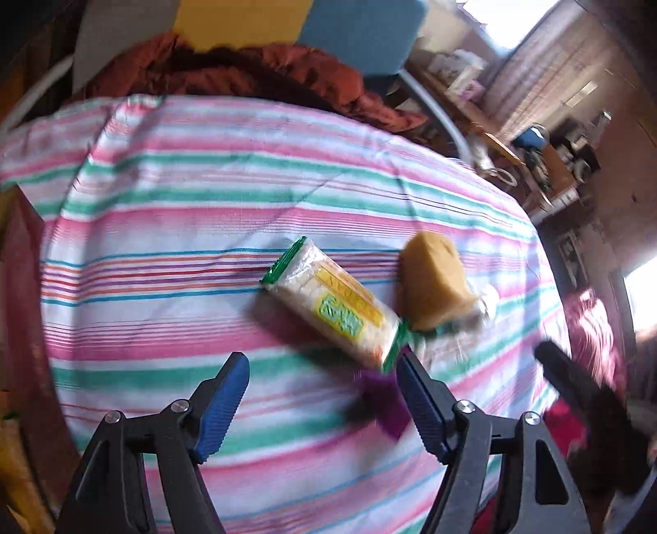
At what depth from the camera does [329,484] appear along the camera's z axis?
135mm

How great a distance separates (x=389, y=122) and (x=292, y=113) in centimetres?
23.7

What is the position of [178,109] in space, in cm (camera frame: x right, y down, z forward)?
(-16.6, -20.5, 20.2)

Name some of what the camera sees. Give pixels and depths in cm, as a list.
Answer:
- green-edged cracker pack [335, 306]: 16.6 cm
- yellow sponge [431, 283]: 18.8 cm
- striped table [164, 205]: 16.1 cm
- purple packet [384, 404]: 15.8 cm

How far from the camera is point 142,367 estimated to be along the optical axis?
0.120 meters

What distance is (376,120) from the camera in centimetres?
34.4

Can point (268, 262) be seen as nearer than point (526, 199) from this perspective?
Yes

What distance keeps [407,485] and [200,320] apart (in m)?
0.204

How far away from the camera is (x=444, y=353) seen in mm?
219

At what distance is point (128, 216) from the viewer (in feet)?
0.479

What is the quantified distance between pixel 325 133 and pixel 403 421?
31.1cm

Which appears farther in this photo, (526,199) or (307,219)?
(526,199)

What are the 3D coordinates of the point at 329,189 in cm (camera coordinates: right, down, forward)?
(0.7, -9.4, 23.3)

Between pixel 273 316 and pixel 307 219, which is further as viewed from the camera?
pixel 307 219

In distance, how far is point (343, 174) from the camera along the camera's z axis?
25.0cm

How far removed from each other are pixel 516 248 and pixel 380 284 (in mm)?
385

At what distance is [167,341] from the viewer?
5.23 inches

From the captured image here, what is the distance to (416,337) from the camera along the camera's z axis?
0.694 ft
